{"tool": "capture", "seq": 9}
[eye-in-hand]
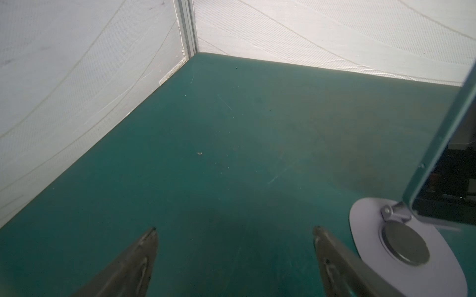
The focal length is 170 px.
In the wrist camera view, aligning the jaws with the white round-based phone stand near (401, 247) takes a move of 148 millimetres to the right and 56 millimetres down.
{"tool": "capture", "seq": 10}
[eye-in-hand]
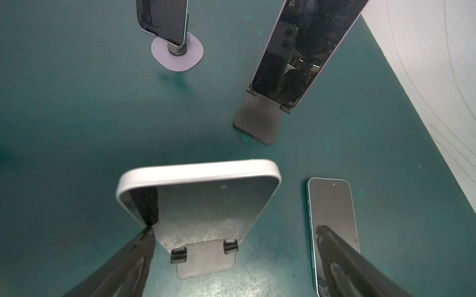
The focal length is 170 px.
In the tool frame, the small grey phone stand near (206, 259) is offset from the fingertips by 34 millimetres to the left, 122 millimetres down and 61 millimetres forward.
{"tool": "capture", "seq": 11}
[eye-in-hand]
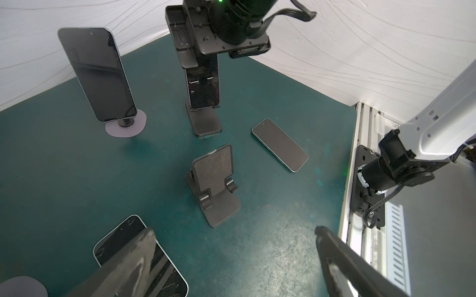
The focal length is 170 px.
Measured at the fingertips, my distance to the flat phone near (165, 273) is 237 millimetres.
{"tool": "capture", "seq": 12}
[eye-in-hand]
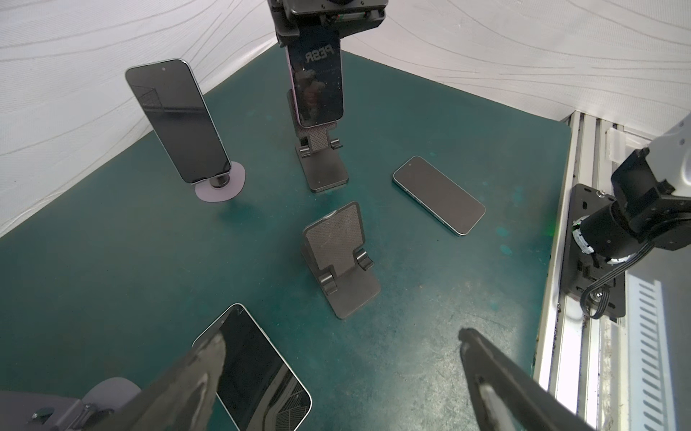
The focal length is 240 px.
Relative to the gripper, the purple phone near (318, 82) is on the left.
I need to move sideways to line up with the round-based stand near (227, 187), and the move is 191 millimetres to the left.
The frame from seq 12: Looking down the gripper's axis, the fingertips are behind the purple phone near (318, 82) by 298 millimetres.
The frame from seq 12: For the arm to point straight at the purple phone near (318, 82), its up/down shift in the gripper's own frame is 81 millimetres up.
